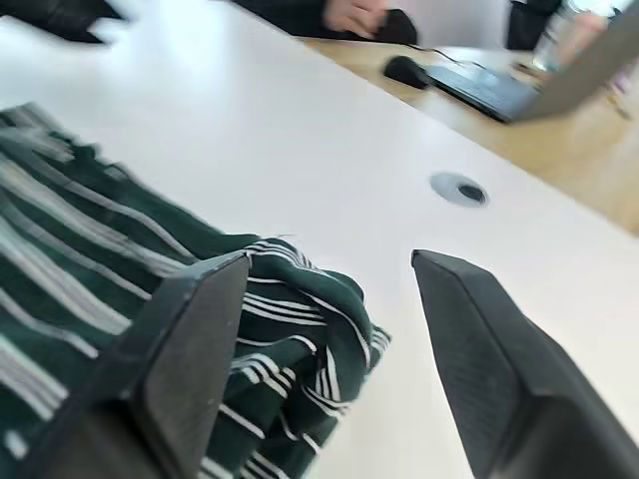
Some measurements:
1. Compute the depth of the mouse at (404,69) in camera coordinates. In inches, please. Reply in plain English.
The distance from the camera to the mouse at (404,69) is 21.1in.
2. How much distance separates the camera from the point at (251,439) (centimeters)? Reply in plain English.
The point at (251,439) sits 11.5cm from the camera.
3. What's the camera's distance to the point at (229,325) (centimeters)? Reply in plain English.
In this image, the depth of the point at (229,325) is roughly 8.6cm.
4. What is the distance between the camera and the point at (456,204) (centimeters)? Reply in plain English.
The depth of the point at (456,204) is 29.2cm.
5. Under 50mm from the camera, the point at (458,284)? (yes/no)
no
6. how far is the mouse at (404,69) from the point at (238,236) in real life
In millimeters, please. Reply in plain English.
The vector from the point at (238,236) to the mouse at (404,69) has a length of 508mm.
